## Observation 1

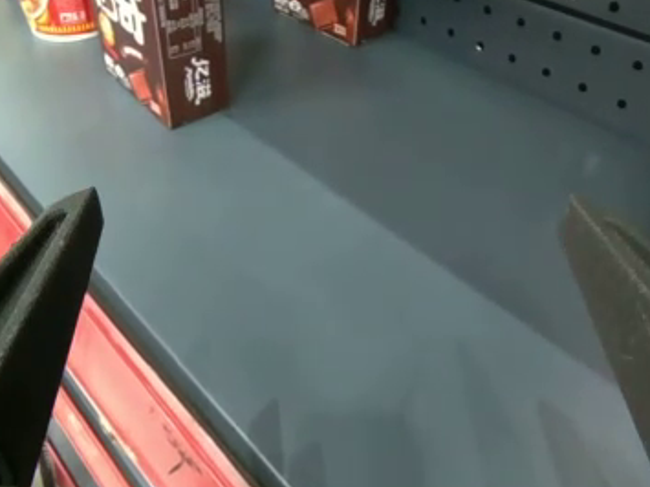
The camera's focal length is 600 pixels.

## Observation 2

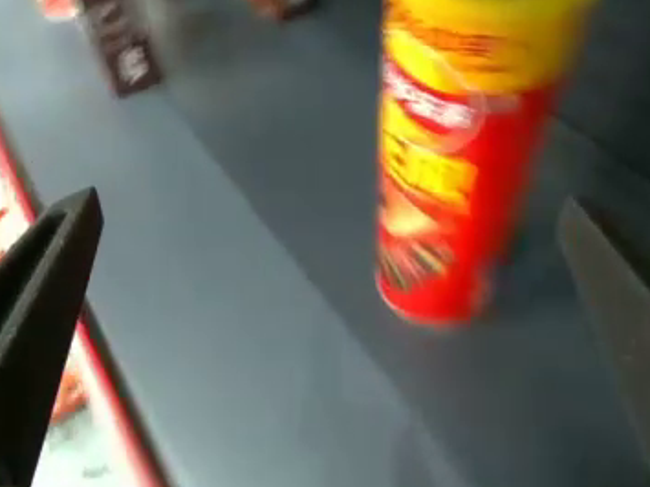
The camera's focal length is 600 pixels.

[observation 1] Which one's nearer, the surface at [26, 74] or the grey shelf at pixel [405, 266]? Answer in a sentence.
Of the surface at [26, 74] and the grey shelf at pixel [405, 266], the camera is closer to the grey shelf at pixel [405, 266].
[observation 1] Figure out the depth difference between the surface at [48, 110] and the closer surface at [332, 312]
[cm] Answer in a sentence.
The difference in camera distance, the surface at [48, 110] minus the surface at [332, 312], is 9.8 centimeters.
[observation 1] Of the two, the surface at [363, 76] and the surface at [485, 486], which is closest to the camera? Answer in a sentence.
Between the surface at [363, 76] and the surface at [485, 486], the lens is nearest to the surface at [485, 486].
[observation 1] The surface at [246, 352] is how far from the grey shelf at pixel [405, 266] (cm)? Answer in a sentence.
Between the grey shelf at pixel [405, 266] and the surface at [246, 352], the distance is 9.5 centimeters.
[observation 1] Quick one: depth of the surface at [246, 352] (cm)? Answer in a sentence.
The camera sees the surface at [246, 352] at a depth of 27.0 centimeters.
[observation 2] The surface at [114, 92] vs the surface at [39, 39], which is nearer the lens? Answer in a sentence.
For the surface at [114, 92] versus the surface at [39, 39], closer to the camera is the surface at [114, 92].
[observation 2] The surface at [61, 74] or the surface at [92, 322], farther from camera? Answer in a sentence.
Of the two, the surface at [61, 74] and the surface at [92, 322], the farther is the surface at [61, 74].
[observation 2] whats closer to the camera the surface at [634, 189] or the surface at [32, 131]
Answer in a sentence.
In the comparison between the surface at [634, 189] and the surface at [32, 131], the closer to the camera is the surface at [634, 189].
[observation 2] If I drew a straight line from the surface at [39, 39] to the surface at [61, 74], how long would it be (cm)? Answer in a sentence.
The surface at [39, 39] and the surface at [61, 74] are 6.7 centimeters apart.
